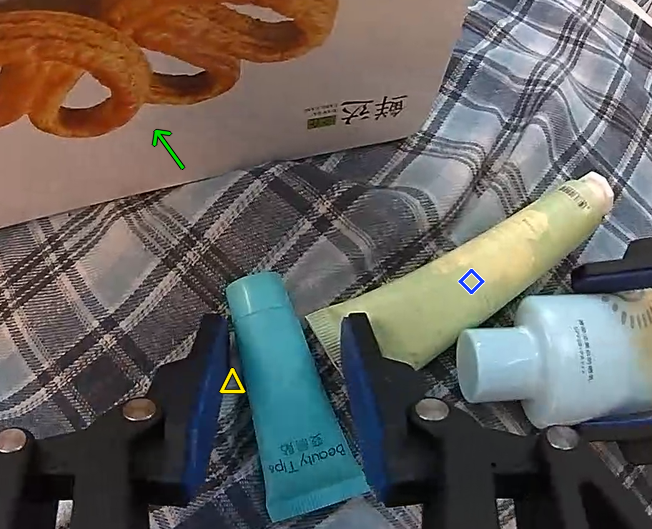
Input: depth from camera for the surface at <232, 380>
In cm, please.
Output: about 12.3 centimeters
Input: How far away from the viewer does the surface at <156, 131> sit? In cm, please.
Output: about 12.4 centimeters
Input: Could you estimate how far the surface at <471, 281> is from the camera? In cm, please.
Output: about 13.2 centimeters
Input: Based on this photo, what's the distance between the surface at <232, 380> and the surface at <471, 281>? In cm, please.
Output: about 7.8 centimeters
